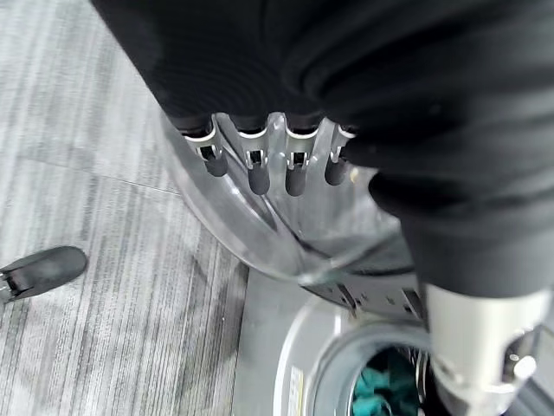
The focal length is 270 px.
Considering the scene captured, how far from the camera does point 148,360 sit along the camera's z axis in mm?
522

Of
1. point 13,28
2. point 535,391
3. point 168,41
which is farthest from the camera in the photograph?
point 13,28

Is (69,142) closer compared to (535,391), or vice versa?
(535,391)

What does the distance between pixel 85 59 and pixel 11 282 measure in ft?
1.275

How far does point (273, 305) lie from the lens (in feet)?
1.635

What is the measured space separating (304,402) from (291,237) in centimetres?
28.4

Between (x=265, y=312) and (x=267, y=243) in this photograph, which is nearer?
(x=267, y=243)

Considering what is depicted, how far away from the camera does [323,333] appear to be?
405mm

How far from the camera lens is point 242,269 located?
0.634 metres

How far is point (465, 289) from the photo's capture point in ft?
0.230

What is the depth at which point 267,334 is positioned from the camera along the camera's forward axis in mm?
494

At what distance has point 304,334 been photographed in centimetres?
42.4

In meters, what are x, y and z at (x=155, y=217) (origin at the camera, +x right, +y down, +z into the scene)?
(-0.250, -0.011, 0.532)

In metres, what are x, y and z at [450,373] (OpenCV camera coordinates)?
(0.055, 0.050, 0.090)

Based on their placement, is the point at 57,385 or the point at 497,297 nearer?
the point at 497,297

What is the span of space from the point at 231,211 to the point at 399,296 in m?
0.200

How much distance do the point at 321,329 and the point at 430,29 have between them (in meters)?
0.409

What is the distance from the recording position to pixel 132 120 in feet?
1.668

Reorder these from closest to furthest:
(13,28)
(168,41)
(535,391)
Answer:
(168,41) → (535,391) → (13,28)

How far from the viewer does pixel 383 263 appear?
0.892 feet

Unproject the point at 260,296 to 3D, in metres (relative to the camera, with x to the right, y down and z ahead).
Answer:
(-0.044, 0.145, 0.537)

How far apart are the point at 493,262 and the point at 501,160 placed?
0.97 inches

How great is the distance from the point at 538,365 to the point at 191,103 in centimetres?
32.2
